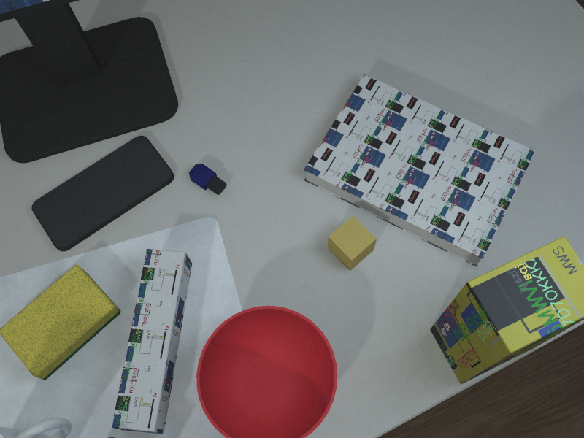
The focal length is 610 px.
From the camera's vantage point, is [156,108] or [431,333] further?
[156,108]

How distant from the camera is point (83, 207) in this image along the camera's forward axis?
0.715m

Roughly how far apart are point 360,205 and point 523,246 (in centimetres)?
18.7

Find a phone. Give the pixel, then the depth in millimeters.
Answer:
(102,193), 721 millimeters

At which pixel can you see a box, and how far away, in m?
(512, 309), 0.478 m

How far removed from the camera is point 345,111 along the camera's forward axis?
0.729 metres

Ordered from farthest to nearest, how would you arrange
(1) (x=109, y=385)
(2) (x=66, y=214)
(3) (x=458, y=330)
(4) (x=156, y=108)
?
(4) (x=156, y=108)
(2) (x=66, y=214)
(1) (x=109, y=385)
(3) (x=458, y=330)

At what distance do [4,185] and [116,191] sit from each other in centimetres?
14.3

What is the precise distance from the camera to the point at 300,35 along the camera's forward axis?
809 mm

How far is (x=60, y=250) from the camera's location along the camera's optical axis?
2.288 ft

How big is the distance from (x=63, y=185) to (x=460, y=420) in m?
0.956

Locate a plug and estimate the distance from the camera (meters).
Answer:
[206,179], 0.717 meters

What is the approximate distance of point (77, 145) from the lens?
0.749 meters

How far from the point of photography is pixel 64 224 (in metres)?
0.707

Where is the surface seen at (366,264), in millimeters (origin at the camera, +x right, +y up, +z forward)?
(84, -51, 683)

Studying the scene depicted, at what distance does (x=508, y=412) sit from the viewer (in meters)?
1.282

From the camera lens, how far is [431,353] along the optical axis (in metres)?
0.642

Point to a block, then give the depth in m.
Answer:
[351,242], 0.655 m

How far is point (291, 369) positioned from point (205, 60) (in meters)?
0.414

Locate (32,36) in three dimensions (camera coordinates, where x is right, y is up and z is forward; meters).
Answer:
(-0.295, 0.208, 0.692)

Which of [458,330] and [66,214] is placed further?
[66,214]
